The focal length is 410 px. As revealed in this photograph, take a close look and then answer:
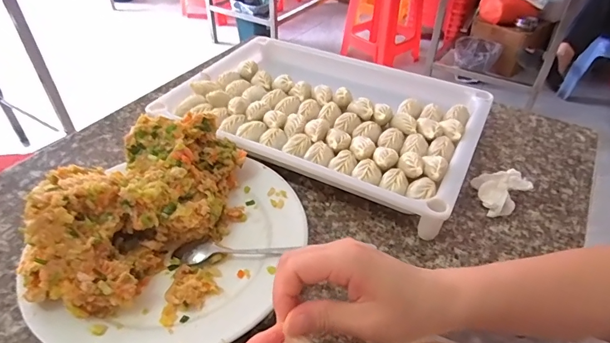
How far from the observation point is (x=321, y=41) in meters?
2.59

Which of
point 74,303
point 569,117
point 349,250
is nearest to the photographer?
point 349,250

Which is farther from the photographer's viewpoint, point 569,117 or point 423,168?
point 569,117

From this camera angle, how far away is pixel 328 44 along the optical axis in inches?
100.83

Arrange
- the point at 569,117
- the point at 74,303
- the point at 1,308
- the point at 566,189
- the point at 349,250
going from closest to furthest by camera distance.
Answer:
the point at 349,250
the point at 74,303
the point at 1,308
the point at 566,189
the point at 569,117

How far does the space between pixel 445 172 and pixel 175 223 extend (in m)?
0.27

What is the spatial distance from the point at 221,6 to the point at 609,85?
2.16 meters

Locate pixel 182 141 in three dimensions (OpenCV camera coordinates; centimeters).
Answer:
(-11.8, -2.9, 39.7)

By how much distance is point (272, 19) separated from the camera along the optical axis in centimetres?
220.5

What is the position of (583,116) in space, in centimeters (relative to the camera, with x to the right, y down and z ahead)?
(139.3, -27.5, 200.8)

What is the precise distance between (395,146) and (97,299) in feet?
1.10

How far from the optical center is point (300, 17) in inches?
104.90

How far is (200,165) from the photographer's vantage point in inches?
16.46

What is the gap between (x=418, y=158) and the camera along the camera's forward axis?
42.8cm

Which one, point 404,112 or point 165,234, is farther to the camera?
point 404,112

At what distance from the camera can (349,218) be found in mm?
431

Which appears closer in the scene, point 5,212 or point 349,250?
point 349,250

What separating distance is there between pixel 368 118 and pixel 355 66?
0.14 meters

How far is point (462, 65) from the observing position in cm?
209.0

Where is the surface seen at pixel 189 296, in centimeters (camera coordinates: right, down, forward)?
(-9.5, 10.3, 33.3)

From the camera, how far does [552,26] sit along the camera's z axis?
2157mm

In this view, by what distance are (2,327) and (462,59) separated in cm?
218.6

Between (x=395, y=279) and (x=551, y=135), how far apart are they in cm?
42.6
